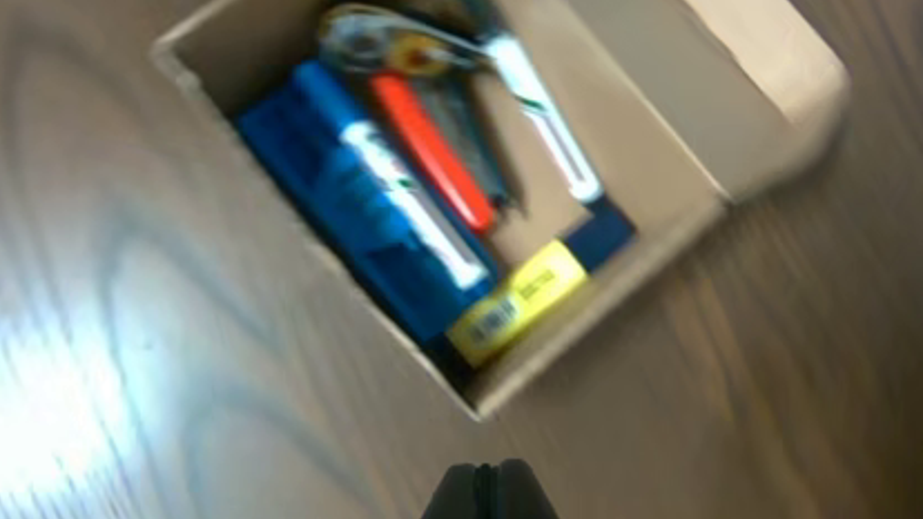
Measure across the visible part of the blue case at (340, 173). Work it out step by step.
Actual span ~ 14.3 cm
Endpoints: (271, 94), (461, 310)
Span in pixels = sqrt((461 - 271)**2 + (310 - 94)**2) = 288 px
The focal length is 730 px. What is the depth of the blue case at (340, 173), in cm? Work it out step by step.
Distance = focal length * actual span / span in pixels = 730 * 14.3 / 288 = 36.2 cm
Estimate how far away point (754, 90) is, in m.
0.396
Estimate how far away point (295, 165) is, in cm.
35.2
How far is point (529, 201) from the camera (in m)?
0.387
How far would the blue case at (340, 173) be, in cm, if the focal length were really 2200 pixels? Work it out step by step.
Distance = focal length * actual span / span in pixels = 2200 * 14.3 / 288 = 109.2 cm
